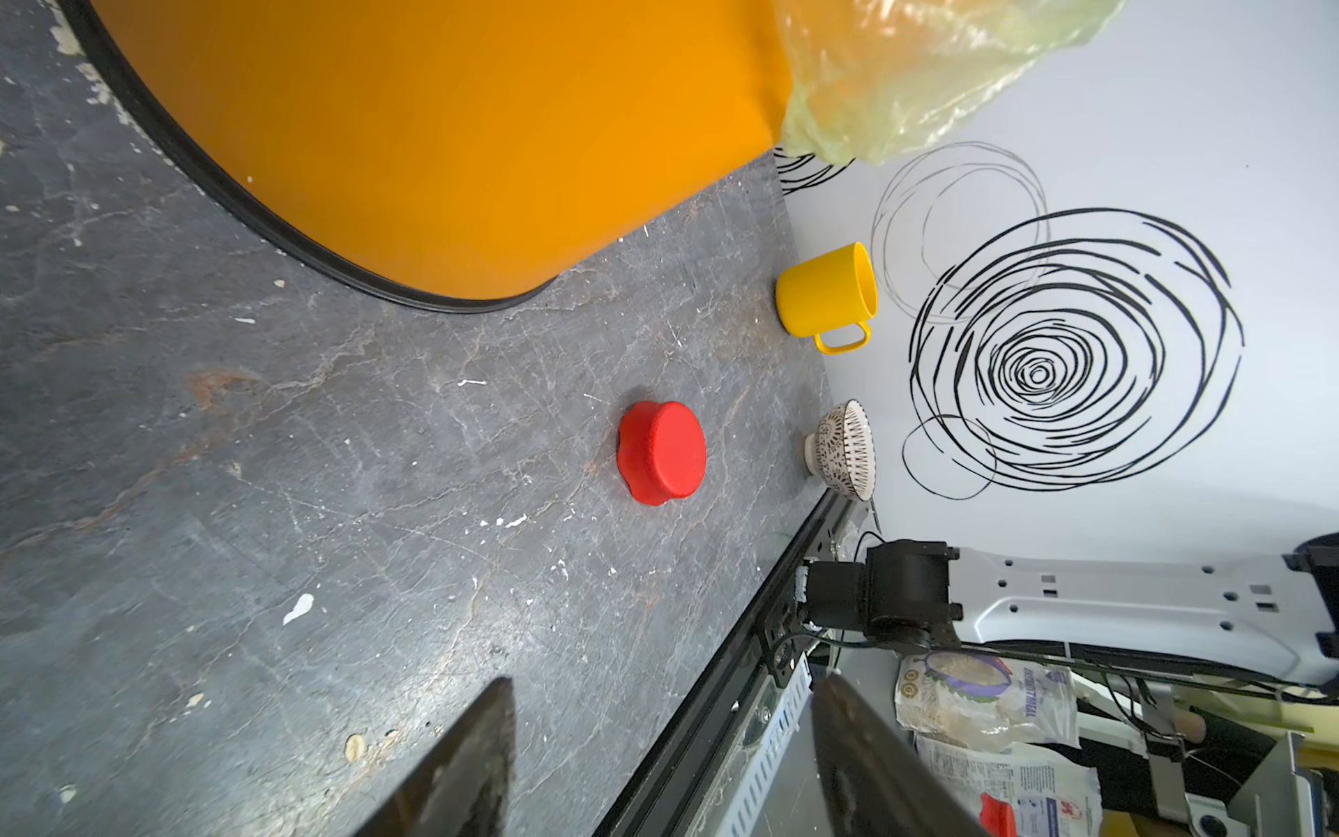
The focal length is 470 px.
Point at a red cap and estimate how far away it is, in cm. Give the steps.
Position in the image: (662, 440)
Endpoints: (660, 504), (663, 404)
Span in the image = √((663 - 660)² + (504 - 404)²) = 100 px
Real span ≈ 6.5 cm
Distance from the camera = focal length · real span / span in the image = 470 · 6.5 / 100 = 30.6 cm
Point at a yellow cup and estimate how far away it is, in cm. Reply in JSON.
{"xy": [825, 289], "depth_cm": 51.9}
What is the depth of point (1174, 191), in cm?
48.1
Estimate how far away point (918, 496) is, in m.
0.720
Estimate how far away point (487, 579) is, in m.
0.238
